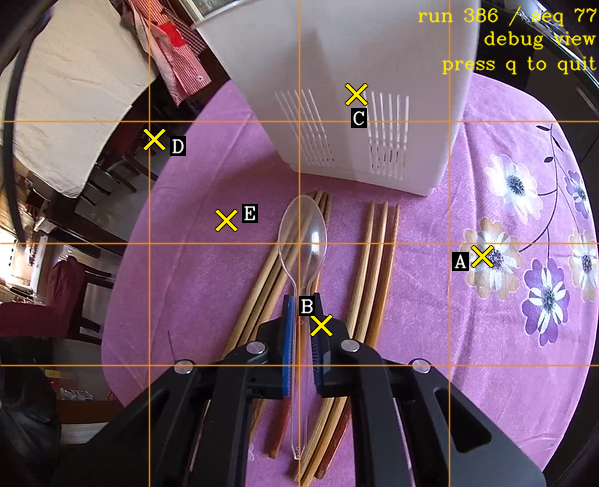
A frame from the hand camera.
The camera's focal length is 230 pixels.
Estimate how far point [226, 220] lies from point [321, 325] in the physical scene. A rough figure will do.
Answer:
It's about 163 mm.
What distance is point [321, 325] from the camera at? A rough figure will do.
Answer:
Point [321, 325] sits about 88 mm away.
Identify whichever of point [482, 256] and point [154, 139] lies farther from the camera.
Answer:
It's point [154, 139].
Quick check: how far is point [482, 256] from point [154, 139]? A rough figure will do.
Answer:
I get 2629 mm.
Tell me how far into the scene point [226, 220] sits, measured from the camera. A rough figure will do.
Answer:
I'd estimate 219 mm.
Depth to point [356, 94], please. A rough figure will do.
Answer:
It's about 98 mm away.
